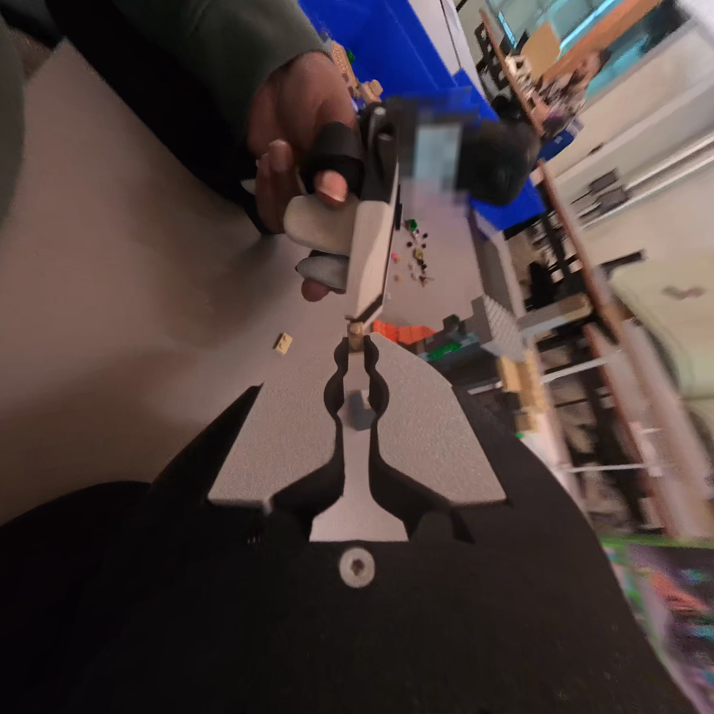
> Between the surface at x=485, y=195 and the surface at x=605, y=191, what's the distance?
around 226.9 inches
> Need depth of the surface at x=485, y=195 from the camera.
around 8.2 inches
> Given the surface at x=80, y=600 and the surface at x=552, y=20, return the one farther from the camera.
the surface at x=552, y=20
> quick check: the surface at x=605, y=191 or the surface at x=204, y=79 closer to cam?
the surface at x=204, y=79
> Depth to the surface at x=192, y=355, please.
around 7.2 inches
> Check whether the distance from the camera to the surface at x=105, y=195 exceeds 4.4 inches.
yes
